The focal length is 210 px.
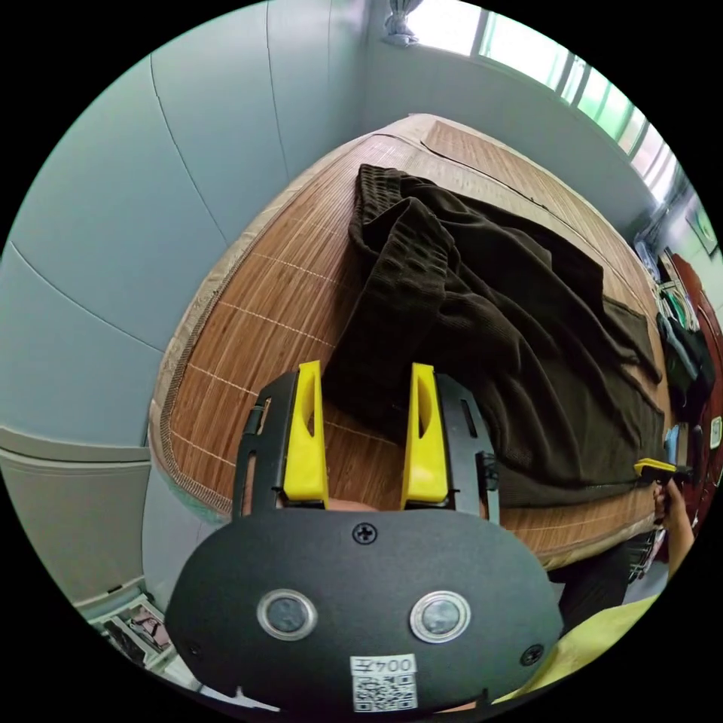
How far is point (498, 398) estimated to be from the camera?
16.8 centimetres

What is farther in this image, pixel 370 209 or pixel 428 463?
pixel 370 209

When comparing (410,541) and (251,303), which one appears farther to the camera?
(251,303)

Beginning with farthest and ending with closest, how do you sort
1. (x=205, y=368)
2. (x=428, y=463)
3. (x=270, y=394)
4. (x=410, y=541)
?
1. (x=205, y=368)
2. (x=270, y=394)
3. (x=428, y=463)
4. (x=410, y=541)

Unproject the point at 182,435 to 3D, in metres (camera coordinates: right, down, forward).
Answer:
(-0.158, 0.059, 0.139)

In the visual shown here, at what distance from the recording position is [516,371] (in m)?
0.17

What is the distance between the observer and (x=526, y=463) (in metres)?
0.16

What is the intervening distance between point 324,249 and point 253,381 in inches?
5.83

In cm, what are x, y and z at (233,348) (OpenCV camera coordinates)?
(-11.3, -1.7, 16.3)

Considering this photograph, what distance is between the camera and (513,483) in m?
0.15

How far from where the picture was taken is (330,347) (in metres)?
0.17

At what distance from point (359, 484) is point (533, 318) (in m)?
0.26

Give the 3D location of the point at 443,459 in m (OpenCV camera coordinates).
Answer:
(0.029, 0.033, 0.070)

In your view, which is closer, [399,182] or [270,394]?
[270,394]

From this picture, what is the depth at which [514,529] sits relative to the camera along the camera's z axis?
15.0cm

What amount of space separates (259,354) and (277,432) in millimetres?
108

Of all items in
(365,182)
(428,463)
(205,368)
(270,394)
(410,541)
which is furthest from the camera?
(365,182)

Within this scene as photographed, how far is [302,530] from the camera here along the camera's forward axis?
0.04 metres

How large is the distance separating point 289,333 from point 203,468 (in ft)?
0.46

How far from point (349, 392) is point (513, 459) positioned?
16.7cm

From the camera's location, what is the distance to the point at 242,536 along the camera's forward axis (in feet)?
0.14

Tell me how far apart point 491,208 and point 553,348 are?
0.768 ft

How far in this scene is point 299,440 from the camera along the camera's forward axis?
76 mm
